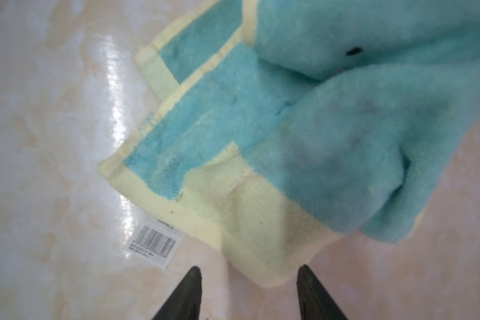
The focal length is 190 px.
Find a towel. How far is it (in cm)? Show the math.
Location: (295, 144)
Endpoints: (123, 143), (458, 143)
Size in pixels = 458 − 123 = 335 px
Actual size ≈ 18.6 cm
Distance from the camera = focal length × actual size / size in pixels = 190 × 18.6 / 335 = 10.5 cm
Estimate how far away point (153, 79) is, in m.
0.121
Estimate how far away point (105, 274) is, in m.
0.125
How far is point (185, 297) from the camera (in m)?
0.073
